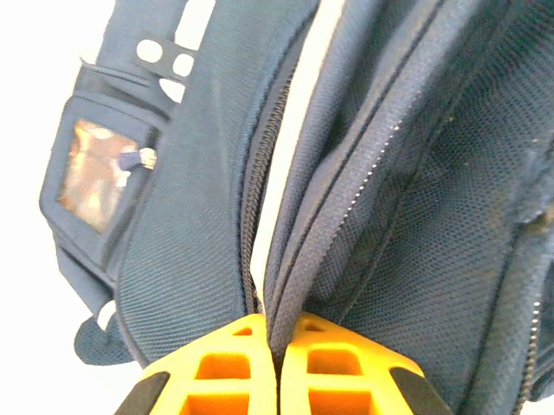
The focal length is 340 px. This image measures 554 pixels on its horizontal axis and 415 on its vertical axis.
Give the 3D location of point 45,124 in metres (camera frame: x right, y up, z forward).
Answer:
(-0.259, 0.095, 0.381)

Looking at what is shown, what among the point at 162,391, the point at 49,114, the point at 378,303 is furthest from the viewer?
the point at 49,114

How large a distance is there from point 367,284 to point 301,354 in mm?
27

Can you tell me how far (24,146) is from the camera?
0.389 metres

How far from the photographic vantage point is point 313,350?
7.1 centimetres

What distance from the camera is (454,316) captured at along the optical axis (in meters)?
0.070

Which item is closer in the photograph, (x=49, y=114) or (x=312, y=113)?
(x=312, y=113)

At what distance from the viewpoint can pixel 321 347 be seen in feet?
0.235

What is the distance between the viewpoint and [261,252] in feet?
0.278

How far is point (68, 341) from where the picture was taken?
1.188ft

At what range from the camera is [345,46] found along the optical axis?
71 mm

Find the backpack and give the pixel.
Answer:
(415,215)

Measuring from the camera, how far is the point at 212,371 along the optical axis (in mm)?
72

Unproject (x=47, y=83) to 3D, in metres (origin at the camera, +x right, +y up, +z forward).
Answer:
(-0.259, 0.142, 0.384)

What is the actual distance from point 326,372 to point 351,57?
0.068 metres

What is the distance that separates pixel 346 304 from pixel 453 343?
1.03 inches

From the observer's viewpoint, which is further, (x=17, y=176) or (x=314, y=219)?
(x=17, y=176)
